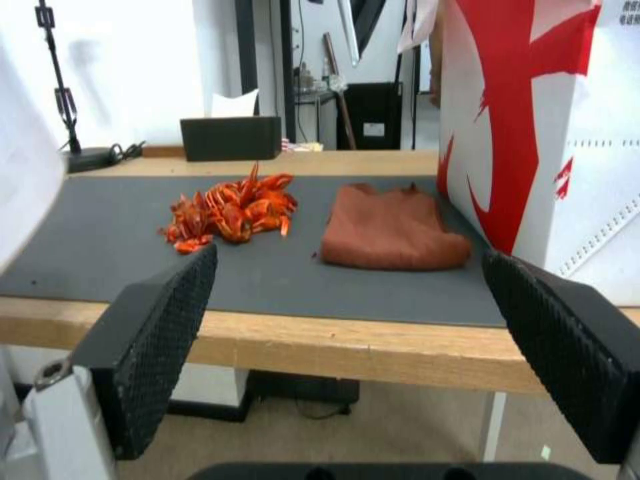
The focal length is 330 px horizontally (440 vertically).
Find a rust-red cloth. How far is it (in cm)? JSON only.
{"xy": [392, 231], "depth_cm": 36.8}
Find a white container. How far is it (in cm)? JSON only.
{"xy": [539, 167], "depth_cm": 25.4}
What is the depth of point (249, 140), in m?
0.82
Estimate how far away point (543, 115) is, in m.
0.25
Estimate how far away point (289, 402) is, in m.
1.28
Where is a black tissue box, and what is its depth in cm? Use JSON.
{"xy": [243, 137], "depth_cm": 82.3}
